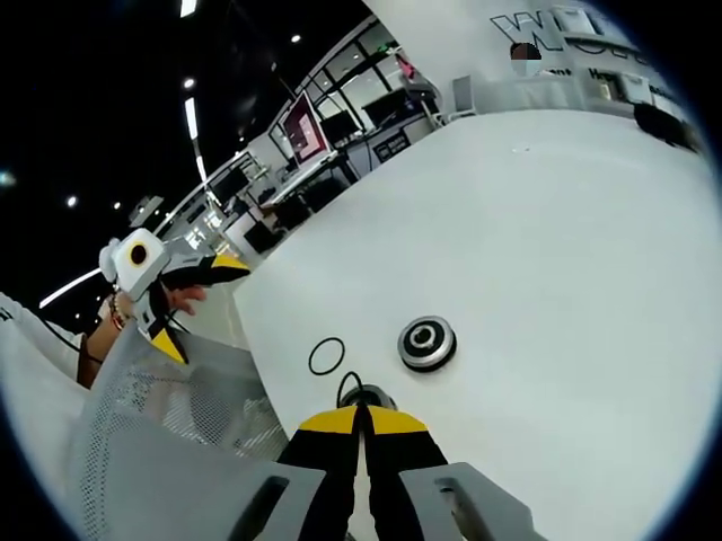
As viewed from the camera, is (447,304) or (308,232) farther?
(308,232)

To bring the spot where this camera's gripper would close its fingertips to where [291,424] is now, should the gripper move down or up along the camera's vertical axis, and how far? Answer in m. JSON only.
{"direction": "down", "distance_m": 0.061}

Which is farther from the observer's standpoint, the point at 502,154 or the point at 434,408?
the point at 502,154

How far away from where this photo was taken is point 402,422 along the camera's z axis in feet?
0.27

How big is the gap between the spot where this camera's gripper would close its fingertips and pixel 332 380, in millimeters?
87

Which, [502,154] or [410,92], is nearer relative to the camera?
[502,154]

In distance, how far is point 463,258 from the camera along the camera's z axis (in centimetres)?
22.9

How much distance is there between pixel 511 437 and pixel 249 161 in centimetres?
550.2

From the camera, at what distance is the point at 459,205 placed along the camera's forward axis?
0.30 meters

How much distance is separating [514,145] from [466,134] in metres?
0.26

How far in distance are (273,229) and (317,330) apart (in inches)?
141.54

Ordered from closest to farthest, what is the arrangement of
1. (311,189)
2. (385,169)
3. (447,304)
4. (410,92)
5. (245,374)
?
1. (447,304)
2. (245,374)
3. (385,169)
4. (410,92)
5. (311,189)

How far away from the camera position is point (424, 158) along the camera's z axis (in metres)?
0.55

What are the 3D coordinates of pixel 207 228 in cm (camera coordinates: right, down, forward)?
(-325.0, -128.2, 410.6)

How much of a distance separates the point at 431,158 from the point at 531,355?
21.71 inches

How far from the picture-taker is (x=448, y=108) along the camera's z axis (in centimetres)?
175.8

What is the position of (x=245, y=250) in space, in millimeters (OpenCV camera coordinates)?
(-1802, -597, 3322)

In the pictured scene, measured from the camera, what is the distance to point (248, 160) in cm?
412.2

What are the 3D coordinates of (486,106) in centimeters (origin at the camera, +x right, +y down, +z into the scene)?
(102.8, -152.7, 135.3)

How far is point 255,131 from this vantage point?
380.9cm

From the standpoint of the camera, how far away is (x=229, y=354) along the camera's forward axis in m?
0.30

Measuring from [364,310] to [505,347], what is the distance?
0.15 meters

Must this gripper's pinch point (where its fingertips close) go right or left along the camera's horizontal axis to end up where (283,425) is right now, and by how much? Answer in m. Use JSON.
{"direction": "left", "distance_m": 0.078}

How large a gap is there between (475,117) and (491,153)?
2.061 feet

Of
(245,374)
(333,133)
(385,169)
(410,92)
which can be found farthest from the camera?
(333,133)

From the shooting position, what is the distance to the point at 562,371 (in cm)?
10.8

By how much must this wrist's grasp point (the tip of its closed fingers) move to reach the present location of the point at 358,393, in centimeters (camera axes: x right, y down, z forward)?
(-0.8, 1.2, 3.3)
